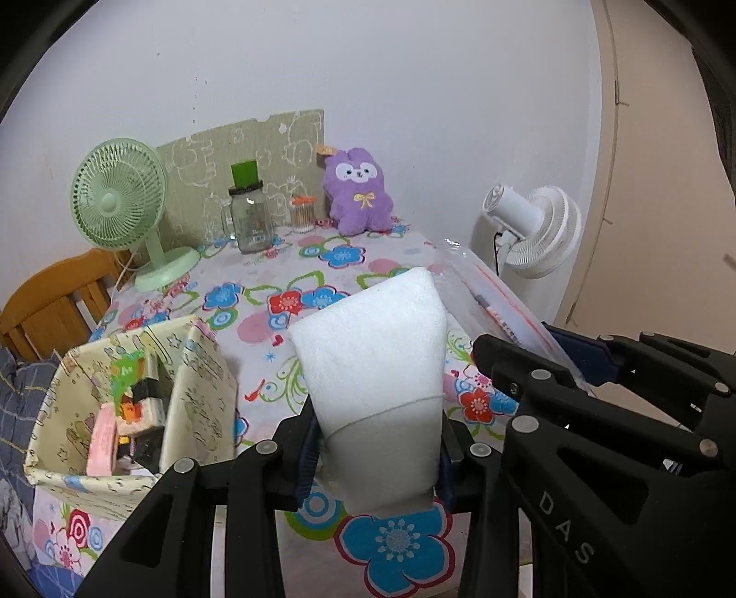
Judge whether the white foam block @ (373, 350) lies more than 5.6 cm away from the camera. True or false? True
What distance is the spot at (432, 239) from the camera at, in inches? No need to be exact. Around 32 in.
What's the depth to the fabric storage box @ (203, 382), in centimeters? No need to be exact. I'd estimate 19 cm.
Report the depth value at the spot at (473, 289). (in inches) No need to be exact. The spot at (473, 289) sits about 5 in away.
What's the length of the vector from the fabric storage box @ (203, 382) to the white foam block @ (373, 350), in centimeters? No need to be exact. Approximately 16 cm.
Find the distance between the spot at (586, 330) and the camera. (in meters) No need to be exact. It's about 1.02 m away.
